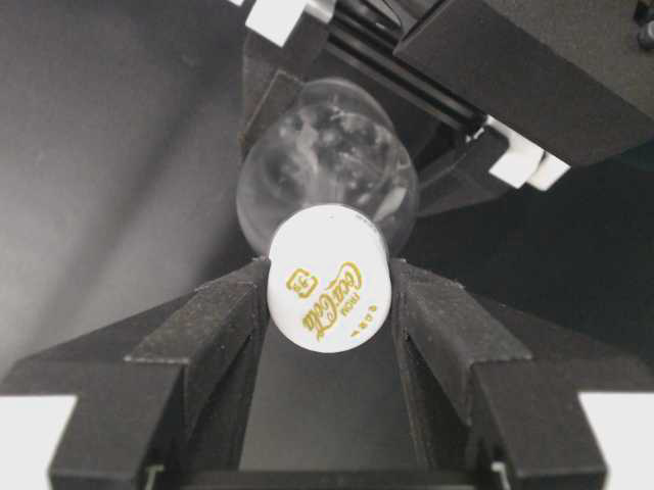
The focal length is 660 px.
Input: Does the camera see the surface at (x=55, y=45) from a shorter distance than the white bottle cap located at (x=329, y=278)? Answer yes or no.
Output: no
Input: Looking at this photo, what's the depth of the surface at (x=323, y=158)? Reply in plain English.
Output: The z-distance from the camera to the surface at (x=323, y=158) is 8.2 inches.
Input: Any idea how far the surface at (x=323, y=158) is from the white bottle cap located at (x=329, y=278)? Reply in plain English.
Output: The white bottle cap located at (x=329, y=278) lies at a distance from the surface at (x=323, y=158) of about 2.7 inches.
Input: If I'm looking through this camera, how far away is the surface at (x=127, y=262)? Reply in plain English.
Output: From the lens, the surface at (x=127, y=262) is about 14.6 inches away.
